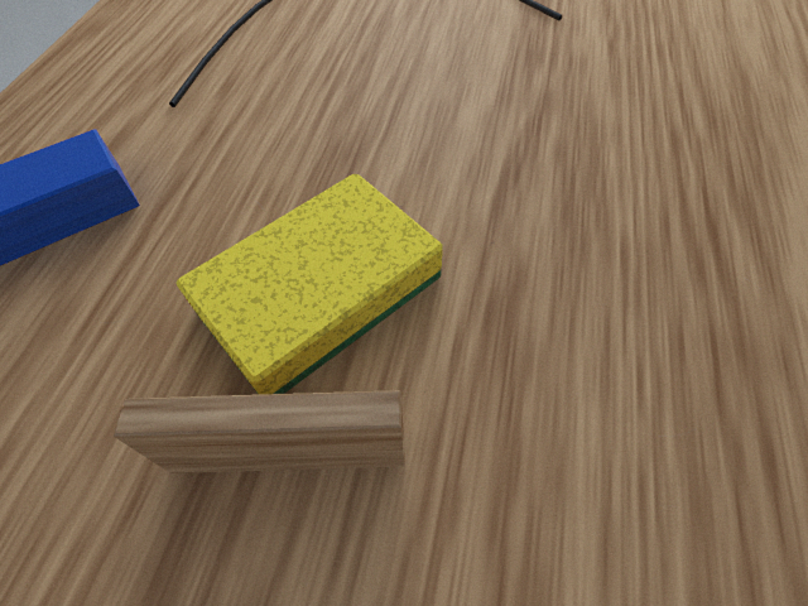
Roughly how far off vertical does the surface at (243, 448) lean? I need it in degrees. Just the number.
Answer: 0
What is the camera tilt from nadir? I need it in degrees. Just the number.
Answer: 33
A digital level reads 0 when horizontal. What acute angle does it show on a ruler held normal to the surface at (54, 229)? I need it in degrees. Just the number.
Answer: 0
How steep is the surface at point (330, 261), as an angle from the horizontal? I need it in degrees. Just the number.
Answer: 0
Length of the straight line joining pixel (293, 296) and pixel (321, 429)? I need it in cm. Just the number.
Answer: 8
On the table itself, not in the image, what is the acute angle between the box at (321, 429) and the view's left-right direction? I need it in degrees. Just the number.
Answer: 1
